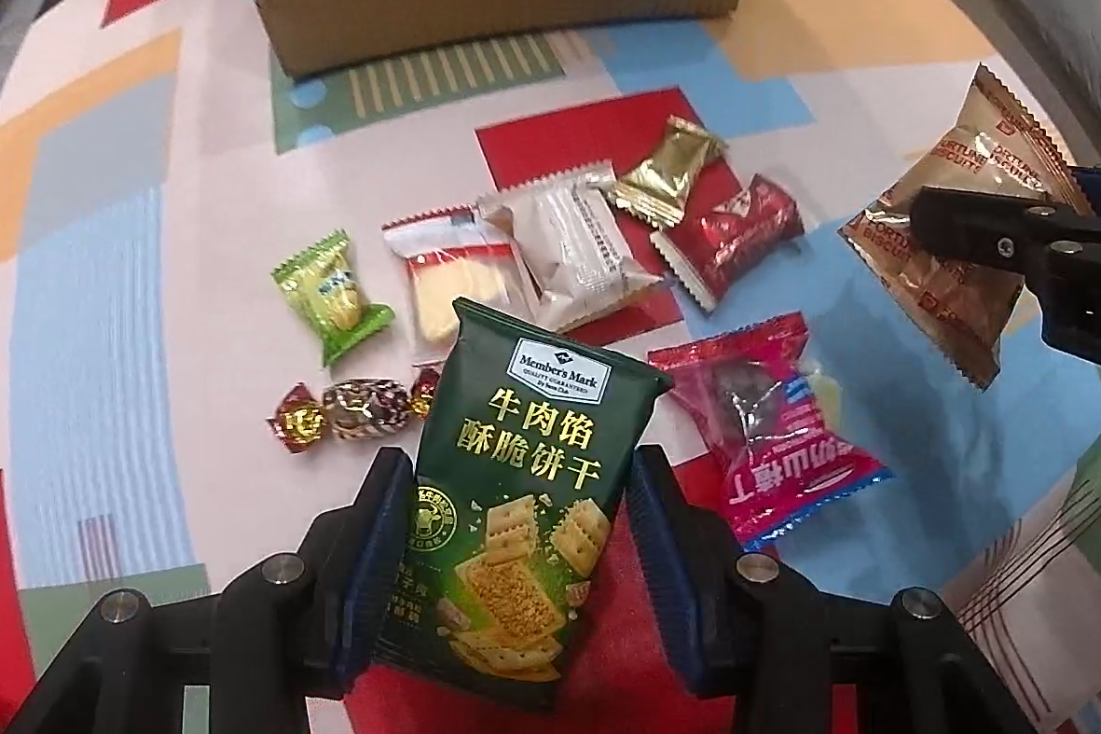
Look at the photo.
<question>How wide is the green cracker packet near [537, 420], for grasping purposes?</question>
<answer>Approximately 40 millimetres.</answer>
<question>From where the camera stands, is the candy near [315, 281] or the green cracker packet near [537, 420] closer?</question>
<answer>The green cracker packet.</answer>
